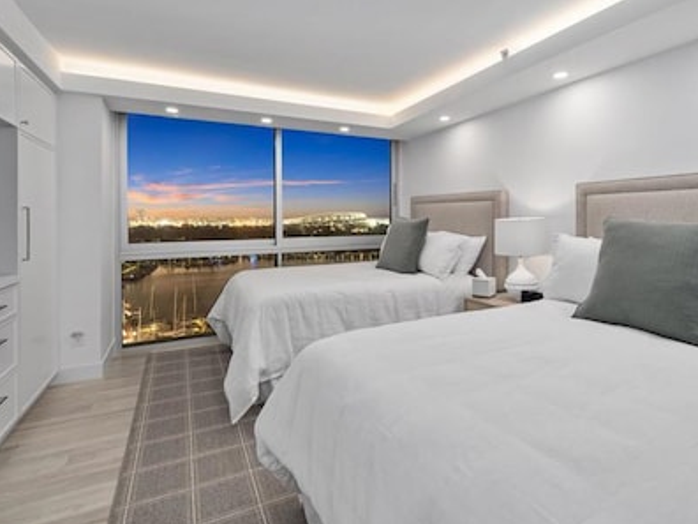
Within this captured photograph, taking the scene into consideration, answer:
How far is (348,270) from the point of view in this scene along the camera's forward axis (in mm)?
3876

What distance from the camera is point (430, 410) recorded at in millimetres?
1117

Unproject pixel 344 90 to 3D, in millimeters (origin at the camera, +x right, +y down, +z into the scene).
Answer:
(-21, -1683, 3930)

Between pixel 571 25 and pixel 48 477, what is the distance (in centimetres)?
363

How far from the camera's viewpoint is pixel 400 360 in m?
1.47

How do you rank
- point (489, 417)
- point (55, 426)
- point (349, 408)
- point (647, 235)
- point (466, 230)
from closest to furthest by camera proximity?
1. point (489, 417)
2. point (349, 408)
3. point (647, 235)
4. point (55, 426)
5. point (466, 230)

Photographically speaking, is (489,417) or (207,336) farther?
(207,336)

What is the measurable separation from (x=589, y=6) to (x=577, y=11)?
80 millimetres

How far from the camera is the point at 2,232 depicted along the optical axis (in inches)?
104

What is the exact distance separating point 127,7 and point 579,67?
2.87 metres

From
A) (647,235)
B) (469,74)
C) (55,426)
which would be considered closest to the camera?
(647,235)

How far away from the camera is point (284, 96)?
4.03 m

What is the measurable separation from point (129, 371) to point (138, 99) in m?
2.24

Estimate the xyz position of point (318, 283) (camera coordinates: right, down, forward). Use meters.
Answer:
(-0.21, 0.14, 3.22)

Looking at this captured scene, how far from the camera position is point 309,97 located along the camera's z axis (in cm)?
410

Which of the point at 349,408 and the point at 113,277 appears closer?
the point at 349,408

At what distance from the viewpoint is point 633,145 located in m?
2.47

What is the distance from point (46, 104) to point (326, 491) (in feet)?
10.7

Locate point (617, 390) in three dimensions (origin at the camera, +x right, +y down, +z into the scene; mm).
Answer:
(779, 364, 1170)

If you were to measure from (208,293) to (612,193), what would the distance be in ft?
12.7

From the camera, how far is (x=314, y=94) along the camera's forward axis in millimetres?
4029

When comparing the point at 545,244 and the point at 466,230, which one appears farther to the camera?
the point at 466,230

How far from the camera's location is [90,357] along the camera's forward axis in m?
3.59
